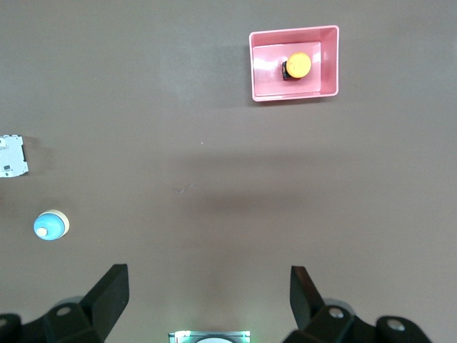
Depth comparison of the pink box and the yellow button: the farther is the pink box.
